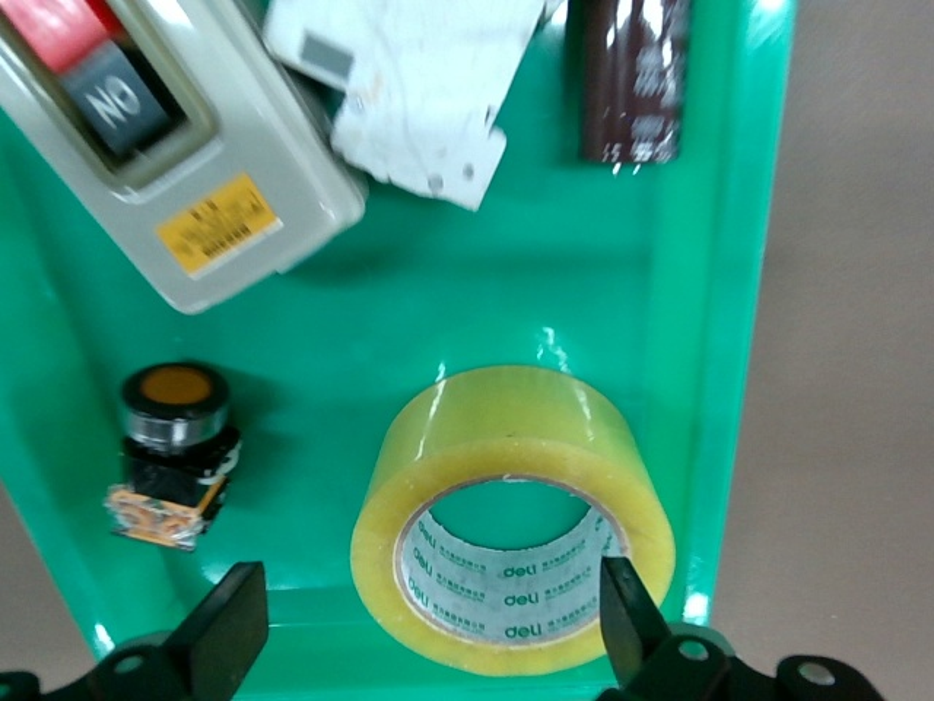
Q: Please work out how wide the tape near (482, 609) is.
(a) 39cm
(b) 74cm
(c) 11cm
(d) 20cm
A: (c) 11cm
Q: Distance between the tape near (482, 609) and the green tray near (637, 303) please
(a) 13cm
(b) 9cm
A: (a) 13cm
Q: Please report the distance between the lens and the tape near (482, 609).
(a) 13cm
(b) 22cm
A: (b) 22cm
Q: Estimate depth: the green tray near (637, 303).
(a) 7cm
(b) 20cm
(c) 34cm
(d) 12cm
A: (b) 20cm
